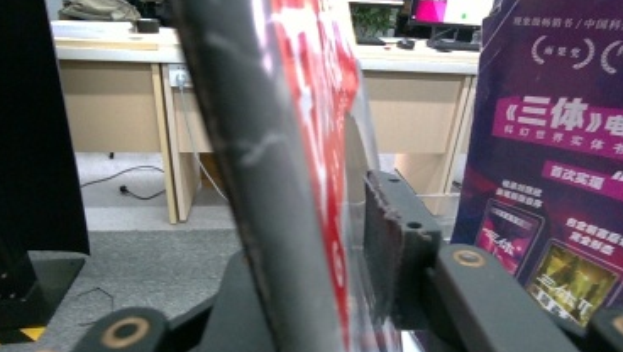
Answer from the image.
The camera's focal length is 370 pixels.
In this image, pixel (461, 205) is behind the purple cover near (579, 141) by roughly 84 millimetres.
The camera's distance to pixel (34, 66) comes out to 899 millimetres.
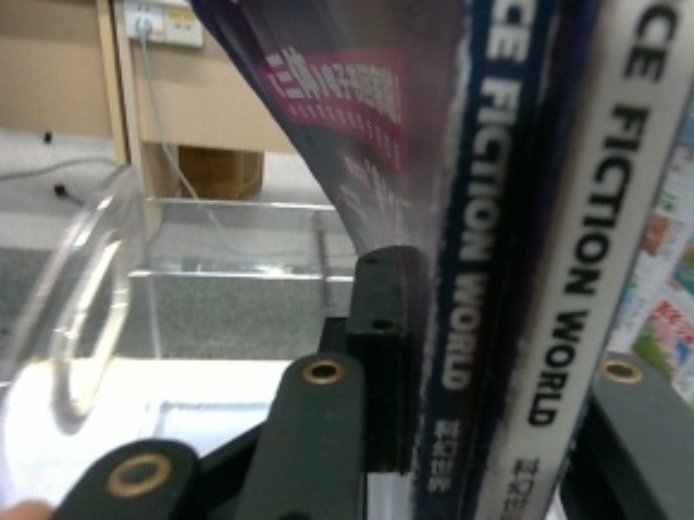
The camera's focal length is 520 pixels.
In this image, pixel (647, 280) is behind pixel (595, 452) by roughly 129 millimetres.
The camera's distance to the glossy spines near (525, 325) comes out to 51 millimetres.
